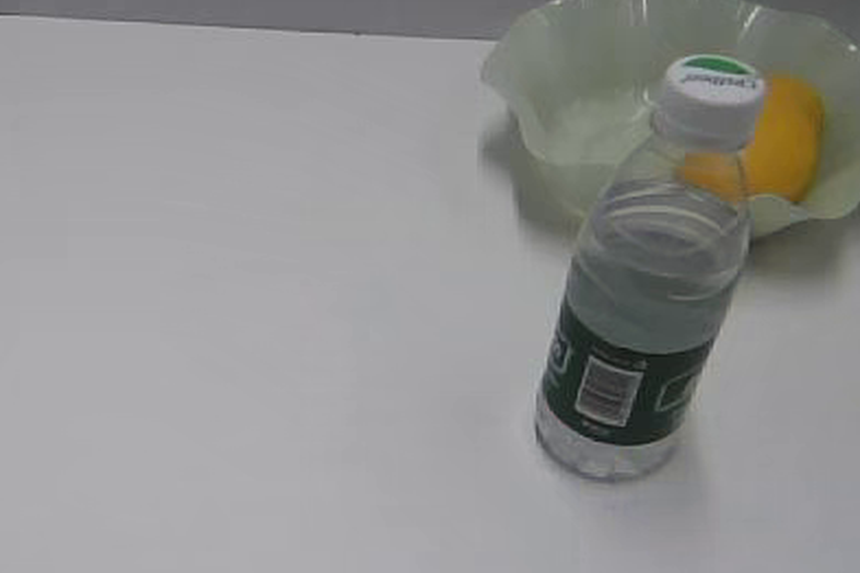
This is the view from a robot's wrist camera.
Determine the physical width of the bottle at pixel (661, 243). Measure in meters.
0.056 m
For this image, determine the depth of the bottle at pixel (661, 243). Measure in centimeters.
37.1 cm
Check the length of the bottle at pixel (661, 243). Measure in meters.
0.171 m
